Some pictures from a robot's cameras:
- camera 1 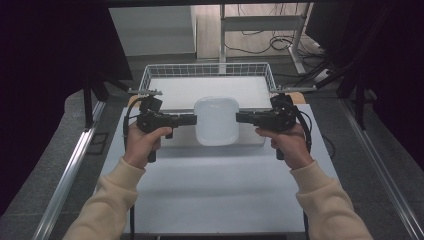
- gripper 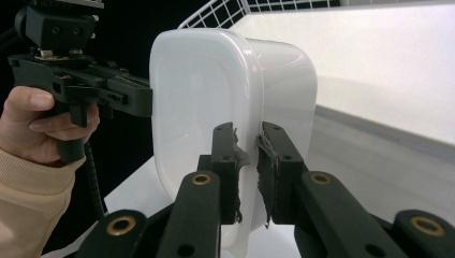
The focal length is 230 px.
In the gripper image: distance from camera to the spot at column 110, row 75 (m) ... 0.211
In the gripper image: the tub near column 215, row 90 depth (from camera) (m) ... 0.128
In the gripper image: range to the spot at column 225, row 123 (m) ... 0.108
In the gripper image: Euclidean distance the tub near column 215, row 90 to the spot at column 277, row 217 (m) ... 0.075
